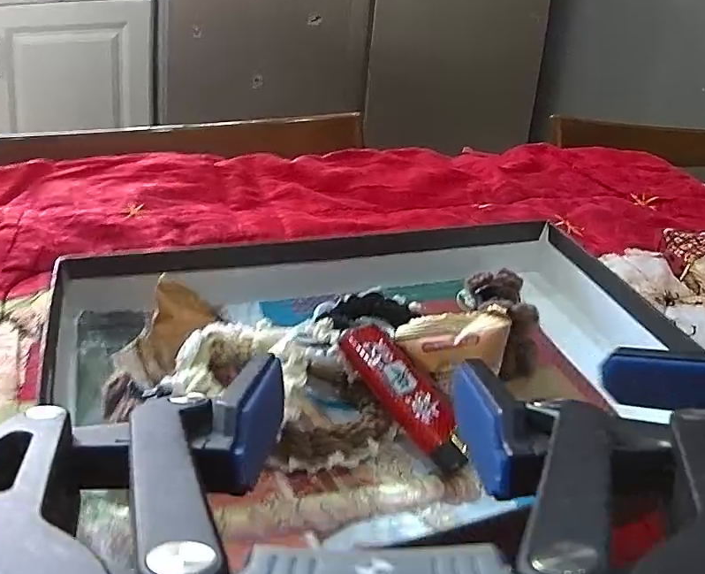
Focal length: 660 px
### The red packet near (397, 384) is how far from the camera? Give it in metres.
0.292 metres.

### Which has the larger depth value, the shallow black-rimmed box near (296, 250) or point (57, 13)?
Point (57, 13).

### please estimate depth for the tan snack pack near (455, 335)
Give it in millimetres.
312 millimetres.

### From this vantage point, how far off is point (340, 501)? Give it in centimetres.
26.6 centimetres.

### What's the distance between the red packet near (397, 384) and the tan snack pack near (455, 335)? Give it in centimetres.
4.0 centimetres.

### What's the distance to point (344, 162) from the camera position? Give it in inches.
23.2 inches.

